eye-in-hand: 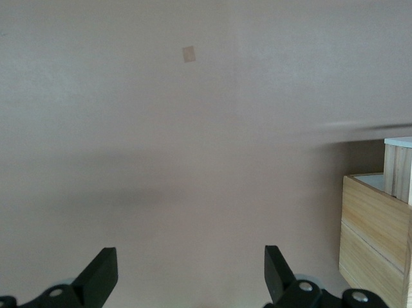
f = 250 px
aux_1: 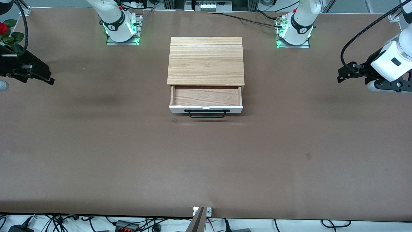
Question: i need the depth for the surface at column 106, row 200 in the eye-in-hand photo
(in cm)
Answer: about 57.6 cm

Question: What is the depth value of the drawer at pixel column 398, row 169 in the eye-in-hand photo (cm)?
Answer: about 42.2 cm

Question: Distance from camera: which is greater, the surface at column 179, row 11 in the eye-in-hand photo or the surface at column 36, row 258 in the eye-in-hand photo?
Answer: the surface at column 36, row 258 in the eye-in-hand photo

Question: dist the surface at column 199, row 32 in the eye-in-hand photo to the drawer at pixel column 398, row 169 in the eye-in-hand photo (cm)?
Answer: about 44.5 cm

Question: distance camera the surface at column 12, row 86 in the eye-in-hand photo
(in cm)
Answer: about 51.5 cm

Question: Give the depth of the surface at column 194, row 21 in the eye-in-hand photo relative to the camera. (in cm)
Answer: about 49.4 cm

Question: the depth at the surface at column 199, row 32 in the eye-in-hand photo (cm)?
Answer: about 49.9 cm

